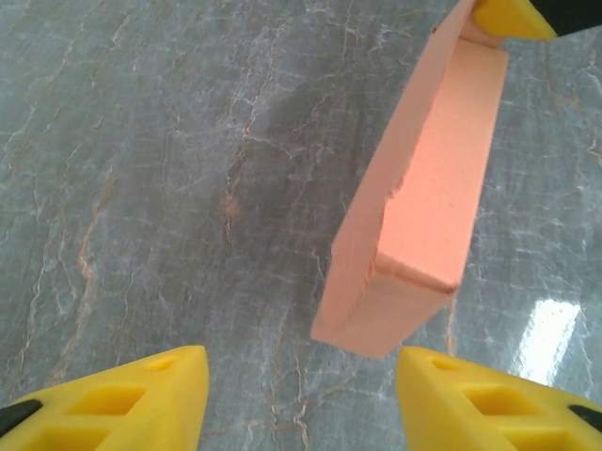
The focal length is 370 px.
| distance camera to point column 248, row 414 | 23.0cm |
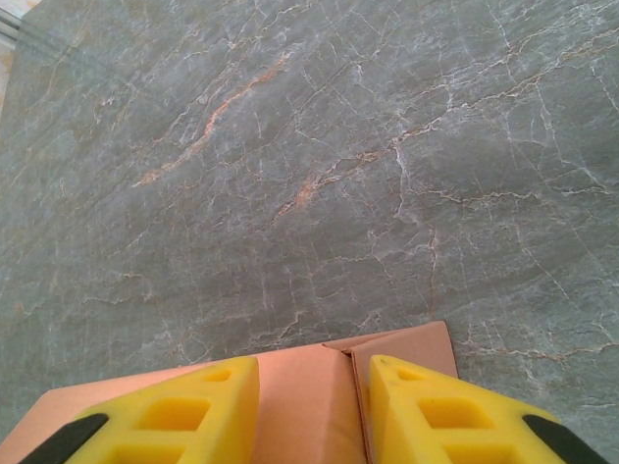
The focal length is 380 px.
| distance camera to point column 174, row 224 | 30.1cm |
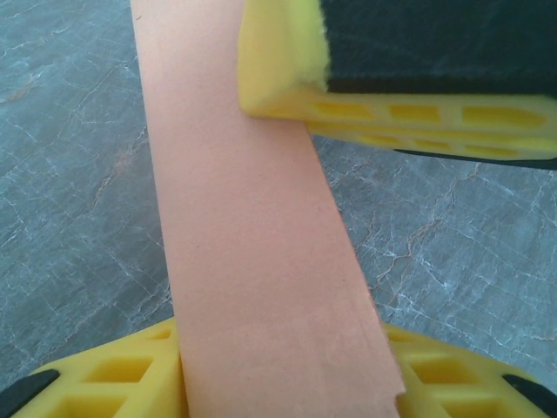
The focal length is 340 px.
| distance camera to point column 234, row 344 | 6.4cm |
